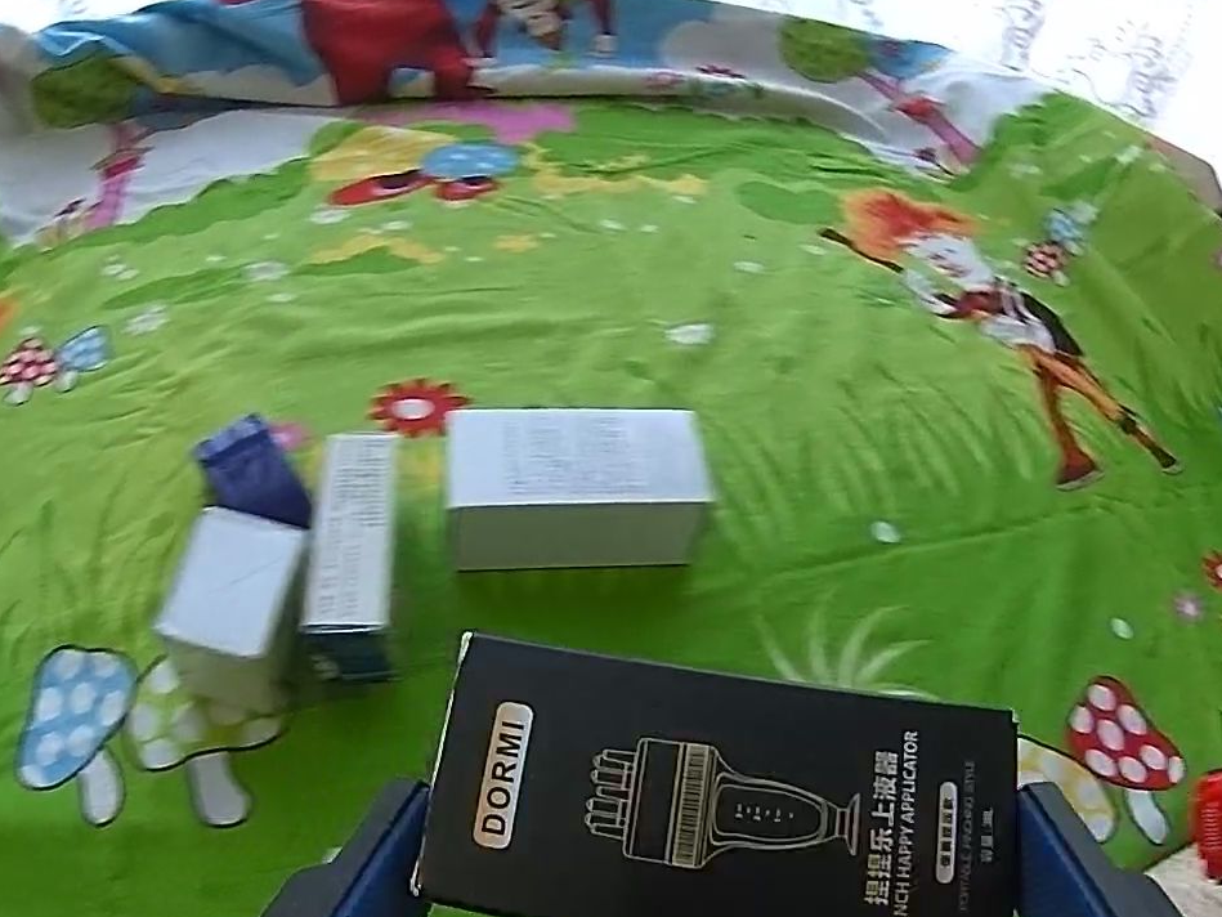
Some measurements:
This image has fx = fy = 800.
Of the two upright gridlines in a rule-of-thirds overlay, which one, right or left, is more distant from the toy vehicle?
left
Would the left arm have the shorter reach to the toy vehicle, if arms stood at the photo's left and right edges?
no
